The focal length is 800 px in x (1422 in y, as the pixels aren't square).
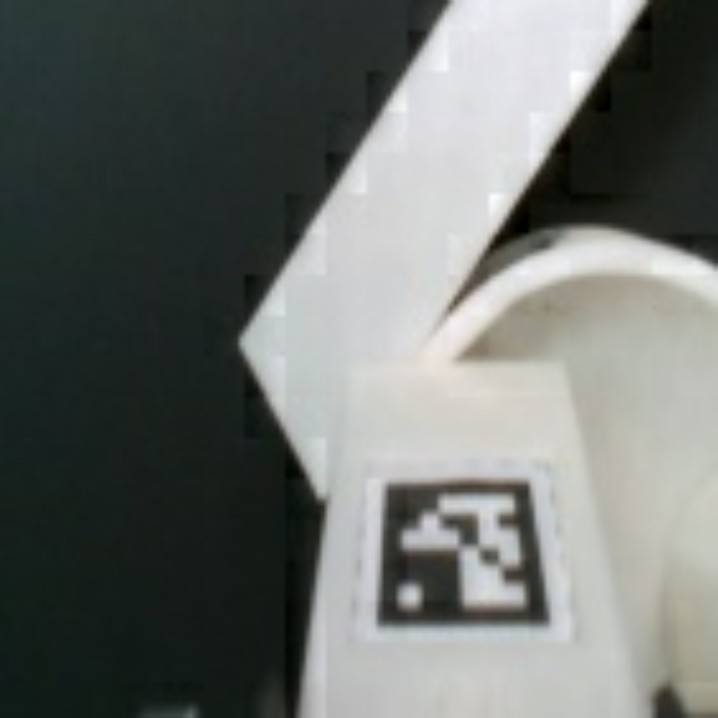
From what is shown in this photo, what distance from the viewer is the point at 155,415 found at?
168 mm

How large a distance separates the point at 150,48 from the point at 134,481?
0.162 feet

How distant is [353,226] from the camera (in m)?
0.131

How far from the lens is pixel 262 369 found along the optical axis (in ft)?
0.438

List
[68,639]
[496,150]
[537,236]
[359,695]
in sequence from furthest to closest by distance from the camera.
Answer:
[68,639], [537,236], [496,150], [359,695]

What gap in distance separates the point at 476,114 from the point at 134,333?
7.8 cm

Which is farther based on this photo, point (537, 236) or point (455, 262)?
point (537, 236)

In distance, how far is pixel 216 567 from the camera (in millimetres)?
169

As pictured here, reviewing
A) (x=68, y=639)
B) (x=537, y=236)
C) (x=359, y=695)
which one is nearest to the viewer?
(x=359, y=695)

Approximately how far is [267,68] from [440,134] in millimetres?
47

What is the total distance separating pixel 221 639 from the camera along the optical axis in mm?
170

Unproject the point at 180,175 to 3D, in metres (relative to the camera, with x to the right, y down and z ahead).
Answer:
(-0.036, -0.021, 0.164)

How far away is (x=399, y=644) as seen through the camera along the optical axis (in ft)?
0.293

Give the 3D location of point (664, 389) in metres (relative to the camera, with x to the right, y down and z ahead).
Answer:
(0.054, 0.003, 0.140)

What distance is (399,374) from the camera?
0.424ft

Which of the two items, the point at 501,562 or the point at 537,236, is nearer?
the point at 501,562

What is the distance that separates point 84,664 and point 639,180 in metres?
0.127

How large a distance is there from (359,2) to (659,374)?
70mm

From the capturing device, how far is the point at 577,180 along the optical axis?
157mm

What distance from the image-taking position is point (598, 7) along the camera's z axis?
12.5 centimetres

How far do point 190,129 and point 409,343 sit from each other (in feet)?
0.189

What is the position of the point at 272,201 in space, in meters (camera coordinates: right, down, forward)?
(-0.017, -0.018, 0.163)
